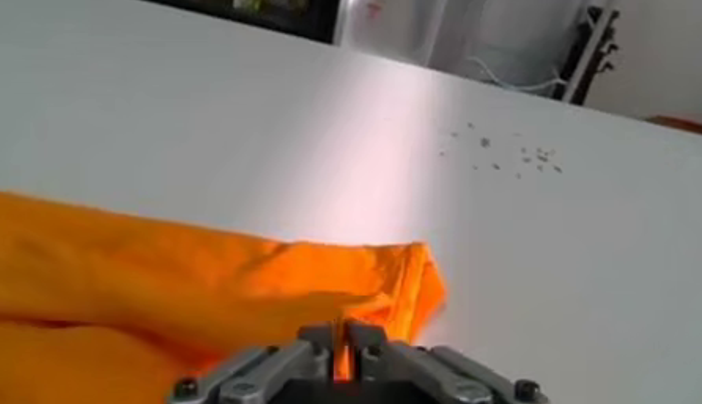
Work out how far the shirt at (40, 280) is from the camera's viewpoint.
1. 26.8 cm
2. 54.4 cm
1
the depth at the surface at (627, 40)?
1. 176.7 cm
2. 368.5 cm
3. 532.0 cm
4. 255.2 cm
1
How far would I have to move to get from the surface at (627, 40) to the shirt at (40, 280) in a straight line?
1. 118.3 cm
2. 192.4 cm
2
Along the optical axis, what's the offset from the surface at (314, 151) to the surface at (663, 44)?
1. 40.6 cm
2. 72.9 cm
3. 130.8 cm
4. 22.6 cm
3
Straight-line distance, the surface at (314, 151) to the surface at (663, 44)?
1. 173.2 cm
2. 94.6 cm
1
Can you tell how far the surface at (687, 106) is from the camera?
1. 661.5 cm
2. 185.2 cm
3. 98.0 cm
4. 350.0 cm
2
